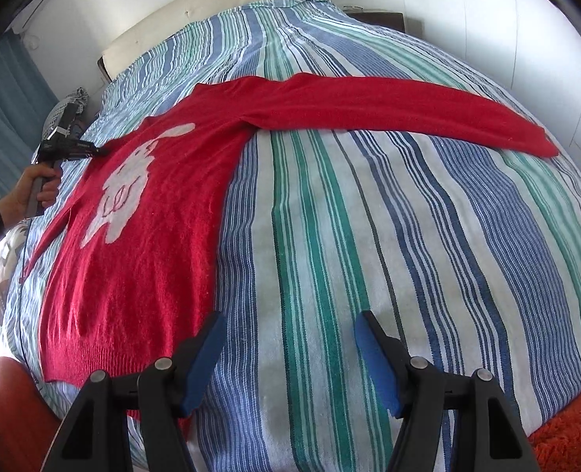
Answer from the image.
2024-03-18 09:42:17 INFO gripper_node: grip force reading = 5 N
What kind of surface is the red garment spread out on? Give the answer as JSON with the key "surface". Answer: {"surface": "bed"}
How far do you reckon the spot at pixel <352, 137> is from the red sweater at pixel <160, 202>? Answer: 177 millimetres
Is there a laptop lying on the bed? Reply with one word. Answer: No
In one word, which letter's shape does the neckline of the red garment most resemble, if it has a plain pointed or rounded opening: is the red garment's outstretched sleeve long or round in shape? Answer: Long
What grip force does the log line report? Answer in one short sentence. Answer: The log line reports a grip force of 5 N.
